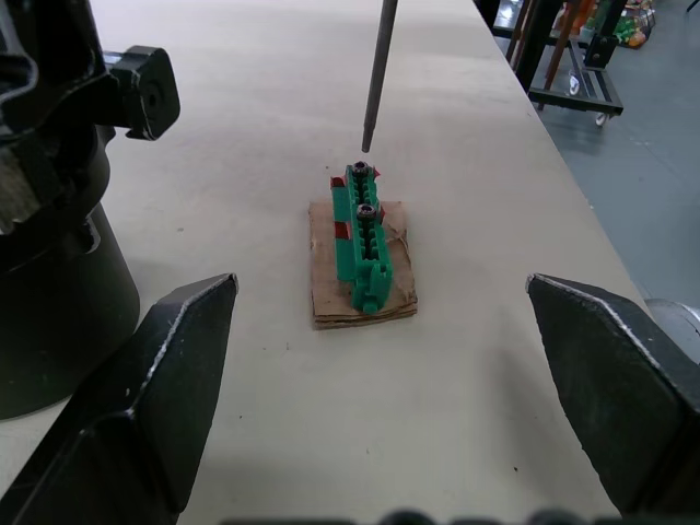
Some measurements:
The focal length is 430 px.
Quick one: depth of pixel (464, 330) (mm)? 111 millimetres
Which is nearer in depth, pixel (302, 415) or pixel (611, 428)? pixel (611, 428)
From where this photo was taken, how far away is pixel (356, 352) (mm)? 104 millimetres
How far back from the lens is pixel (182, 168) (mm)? 154 millimetres
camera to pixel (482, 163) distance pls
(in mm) 172 millimetres
